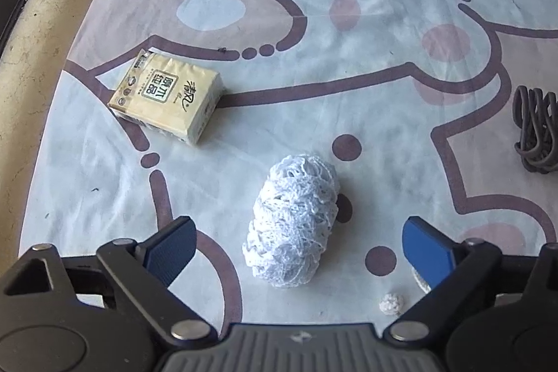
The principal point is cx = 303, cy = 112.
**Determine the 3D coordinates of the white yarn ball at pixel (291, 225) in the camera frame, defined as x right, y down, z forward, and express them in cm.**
(-0.5, 5.0, 20.6)

